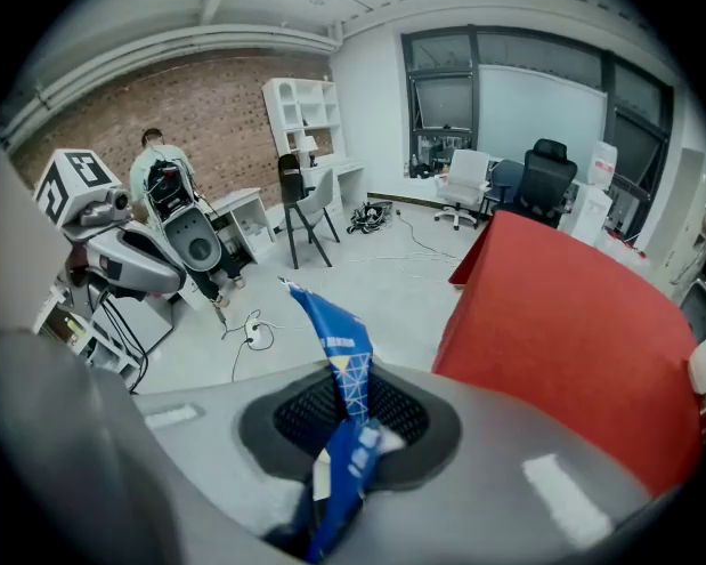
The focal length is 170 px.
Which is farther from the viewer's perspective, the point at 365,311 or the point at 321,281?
the point at 321,281

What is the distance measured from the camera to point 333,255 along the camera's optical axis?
1694 mm

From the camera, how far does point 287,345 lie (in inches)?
41.08

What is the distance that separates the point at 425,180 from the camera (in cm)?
210.7

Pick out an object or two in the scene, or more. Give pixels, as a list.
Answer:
- blue wrapper (340,356)

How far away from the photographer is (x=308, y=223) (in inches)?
50.67

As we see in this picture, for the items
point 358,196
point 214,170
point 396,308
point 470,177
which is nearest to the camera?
point 396,308

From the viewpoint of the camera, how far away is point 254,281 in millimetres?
1562

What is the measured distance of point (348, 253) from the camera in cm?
166.8

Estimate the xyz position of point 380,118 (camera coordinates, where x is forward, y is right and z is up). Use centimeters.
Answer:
(179.7, 37.9, 226.4)

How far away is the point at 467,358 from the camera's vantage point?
14.1 centimetres

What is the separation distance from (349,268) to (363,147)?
2.069m

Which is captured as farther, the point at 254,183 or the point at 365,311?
the point at 254,183

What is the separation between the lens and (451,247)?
153.9cm

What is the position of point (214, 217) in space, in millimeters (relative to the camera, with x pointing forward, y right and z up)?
(1242, -1241, 575)

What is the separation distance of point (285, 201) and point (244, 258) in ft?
3.048

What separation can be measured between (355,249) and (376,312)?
79.5 centimetres

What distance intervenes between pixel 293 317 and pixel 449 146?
294.0 centimetres
